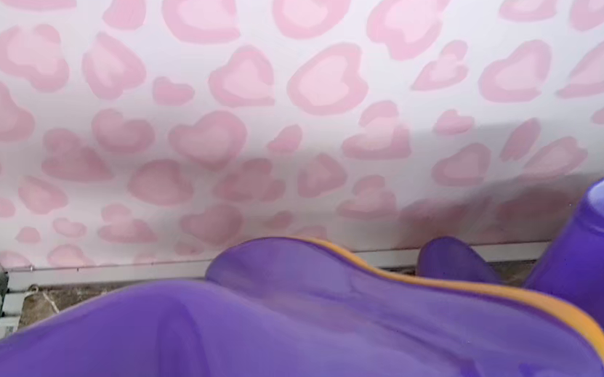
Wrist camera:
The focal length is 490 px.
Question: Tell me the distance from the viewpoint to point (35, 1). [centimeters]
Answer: around 32.2 cm

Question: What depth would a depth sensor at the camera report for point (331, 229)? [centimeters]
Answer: around 60.3 cm

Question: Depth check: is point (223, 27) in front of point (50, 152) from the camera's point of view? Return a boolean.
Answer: true

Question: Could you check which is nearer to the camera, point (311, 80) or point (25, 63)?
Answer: point (25, 63)

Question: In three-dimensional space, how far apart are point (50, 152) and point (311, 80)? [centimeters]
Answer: around 25.4 cm

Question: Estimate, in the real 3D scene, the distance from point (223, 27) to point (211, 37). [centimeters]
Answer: around 1.2 cm

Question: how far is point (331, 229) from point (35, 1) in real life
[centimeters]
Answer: around 39.9 cm

